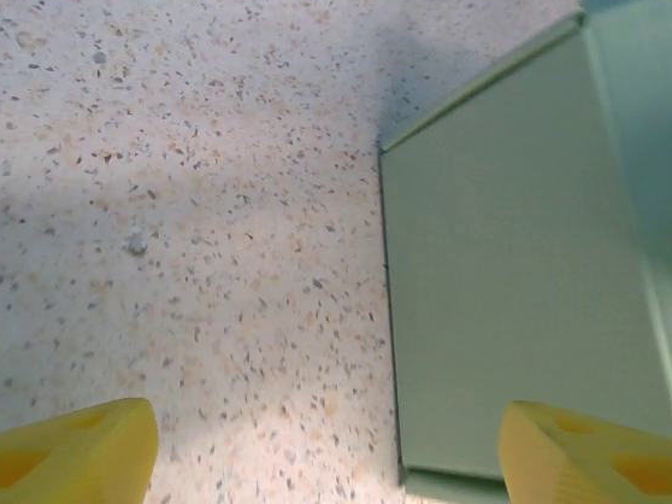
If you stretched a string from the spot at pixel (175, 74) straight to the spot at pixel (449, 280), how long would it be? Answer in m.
0.135 metres
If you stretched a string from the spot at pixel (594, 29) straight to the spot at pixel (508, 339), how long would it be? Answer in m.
0.098 metres
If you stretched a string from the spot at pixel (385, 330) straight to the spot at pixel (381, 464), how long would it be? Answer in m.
0.054 metres
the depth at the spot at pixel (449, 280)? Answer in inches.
7.1 inches
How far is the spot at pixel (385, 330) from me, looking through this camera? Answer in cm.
20.8 centimetres
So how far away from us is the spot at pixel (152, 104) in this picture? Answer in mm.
174 millimetres
